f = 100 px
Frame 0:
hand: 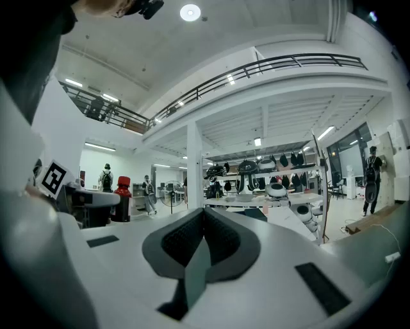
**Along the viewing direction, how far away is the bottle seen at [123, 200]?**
0.6 feet.

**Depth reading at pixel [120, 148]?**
12.1 feet.

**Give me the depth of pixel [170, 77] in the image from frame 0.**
9.7 feet.

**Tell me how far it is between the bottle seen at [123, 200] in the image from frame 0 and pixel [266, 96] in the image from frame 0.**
6.4 feet.

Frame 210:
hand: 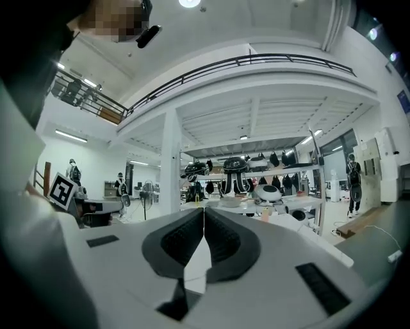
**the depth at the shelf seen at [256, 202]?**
3.7 feet.

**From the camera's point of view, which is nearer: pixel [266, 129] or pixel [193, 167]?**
Pixel [193, 167].

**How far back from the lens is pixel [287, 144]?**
4.0 feet.

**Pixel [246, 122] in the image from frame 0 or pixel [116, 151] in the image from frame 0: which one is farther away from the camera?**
Pixel [116, 151] in the image from frame 0.

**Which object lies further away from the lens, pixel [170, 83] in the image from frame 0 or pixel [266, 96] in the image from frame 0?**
Pixel [170, 83] in the image from frame 0.

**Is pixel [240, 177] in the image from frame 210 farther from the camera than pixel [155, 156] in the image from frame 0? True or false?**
False.

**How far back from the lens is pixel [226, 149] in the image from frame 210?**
4.8 feet.

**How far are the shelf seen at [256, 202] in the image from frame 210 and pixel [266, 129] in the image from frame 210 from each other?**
8.3 feet.

